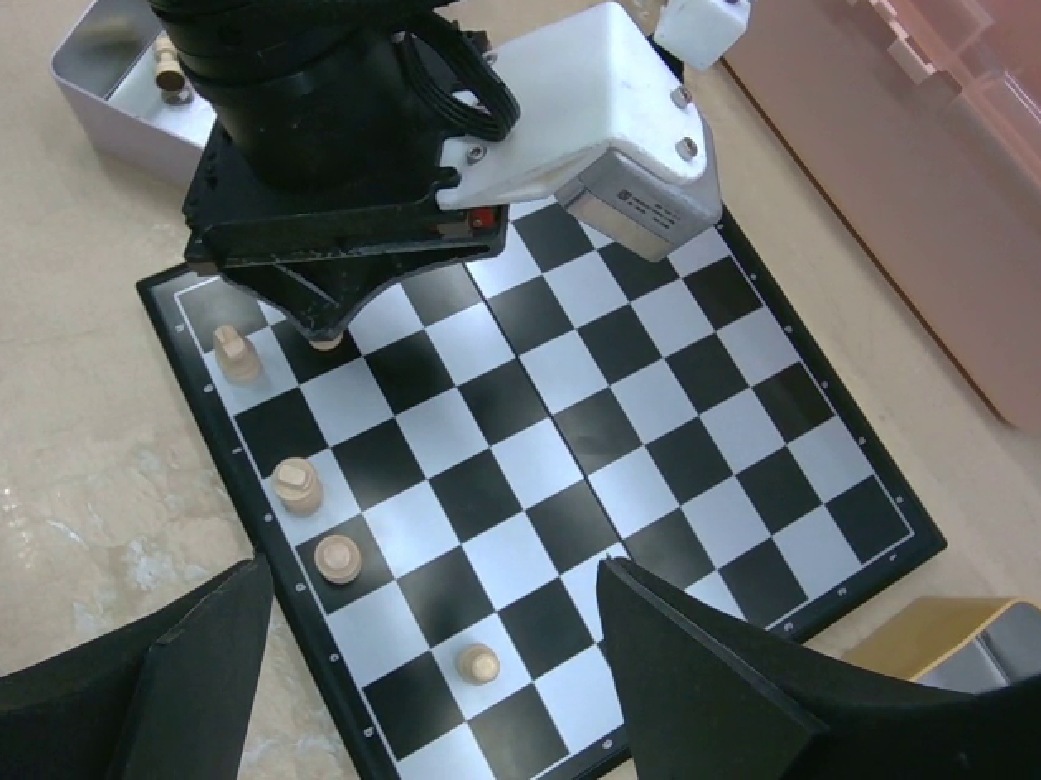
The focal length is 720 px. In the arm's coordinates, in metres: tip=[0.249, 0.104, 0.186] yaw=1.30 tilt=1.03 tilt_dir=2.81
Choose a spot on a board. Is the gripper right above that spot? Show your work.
Board: at (571, 406)
Where the gripper would land: (393, 591)
Error right in the picture ~ 0.082 m
Error up in the picture ~ 0.082 m
Picture right, in the arm's axes = (cos(yaw), sin(yaw)) = (cos(1.30), sin(1.30)) = (0.267, 0.964)
Picture up, in the arm's axes = (-sin(yaw), cos(yaw)) = (-0.964, 0.267)
Move = error right * picture right + error up * picture up = 0.082 * (0.267, 0.964) + 0.082 * (-0.964, 0.267) = (-0.057, 0.101) m
Goal = tip + move = (0.249, 0.104) + (-0.057, 0.101) = (0.192, 0.205) m
Distance to move = sqrt((-0.057)**2 + 0.101**2) = 0.116 m
Lined up (within 0.02 m)? 0.116 >= 0.02, so no
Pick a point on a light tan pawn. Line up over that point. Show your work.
Light tan pawn: at (235, 356)
Where the gripper would land: (393, 591)
Error right in the picture ~ -0.069 m
Error up in the picture ~ 0.095 m
Picture right, in the arm's axes = (cos(yaw), sin(yaw)) = (cos(1.30), sin(1.30)) = (0.267, 0.964)
Picture up, in the arm's axes = (-sin(yaw), cos(yaw)) = (-0.964, 0.267)
Move = error right * picture right + error up * picture up = -0.069 * (0.267, 0.964) + 0.095 * (-0.964, 0.267) = (-0.110, -0.041) m
Goal = tip + move = (0.249, 0.104) + (-0.110, -0.041) = (0.139, 0.063) m
Distance to move = sqrt((-0.110)**2 + (-0.041)**2) = 0.117 m
Already lined up (within 0.02 m)? 0.117 >= 0.02, so no
